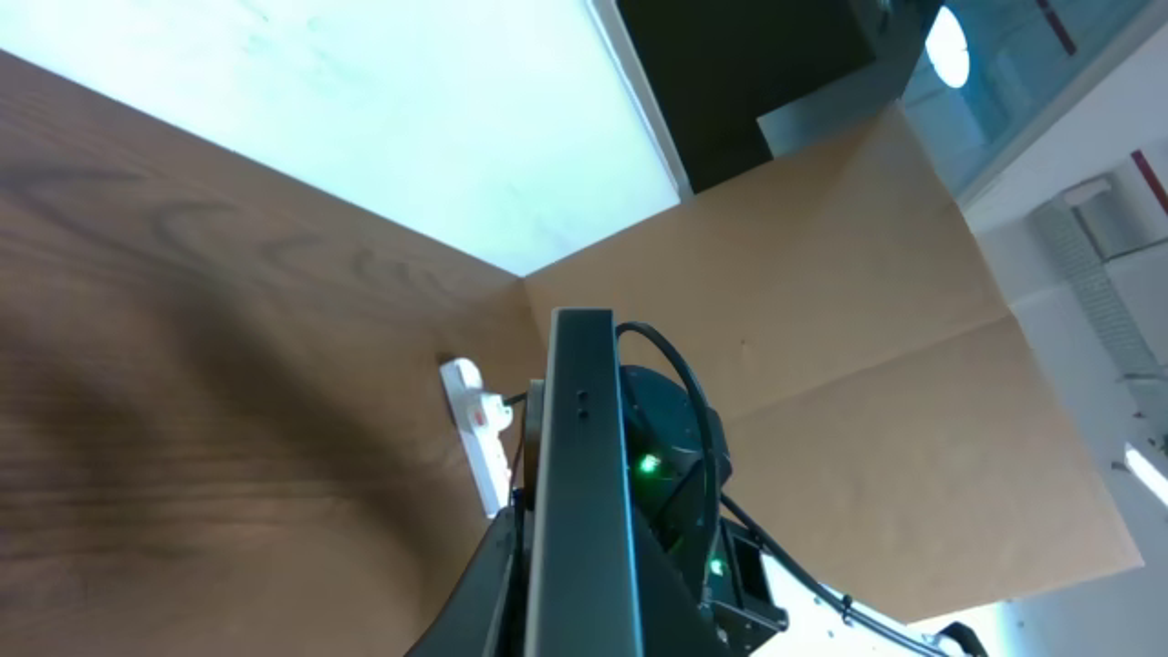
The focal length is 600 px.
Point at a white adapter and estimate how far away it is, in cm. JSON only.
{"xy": [480, 411], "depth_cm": 73.0}
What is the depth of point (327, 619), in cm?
45.5
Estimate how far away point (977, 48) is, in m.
2.897
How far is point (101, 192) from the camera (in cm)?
41.7
